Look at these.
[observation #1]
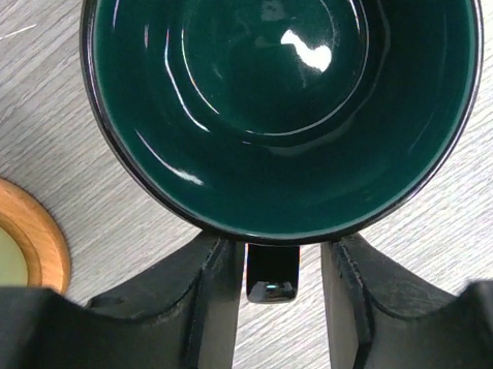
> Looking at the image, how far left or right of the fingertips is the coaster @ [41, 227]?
10.8 cm to the left
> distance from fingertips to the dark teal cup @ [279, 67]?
5.4 cm
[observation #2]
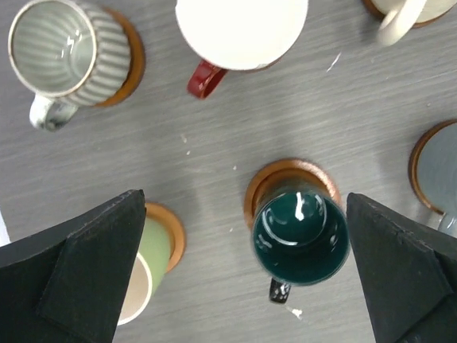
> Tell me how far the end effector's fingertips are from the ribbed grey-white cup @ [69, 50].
32.9 cm
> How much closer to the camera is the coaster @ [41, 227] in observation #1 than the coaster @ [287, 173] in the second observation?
18.2 cm
